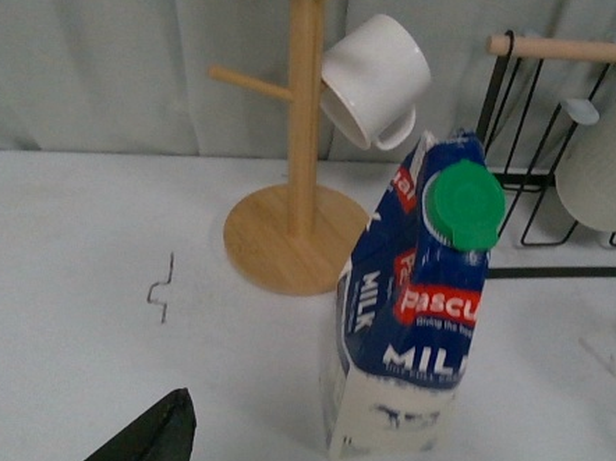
1. Edge to edge, how wide is the cup near (375, 71), in inches?
About 3.2 inches.
2. I'm curious how wide the cap near (464, 197) is. In inches, please.
About 1.2 inches.
3. Estimate how far the wooden mug tree near (291, 234) lies from the cup near (375, 71) in the physical scene. In inches, please.
About 5.9 inches.
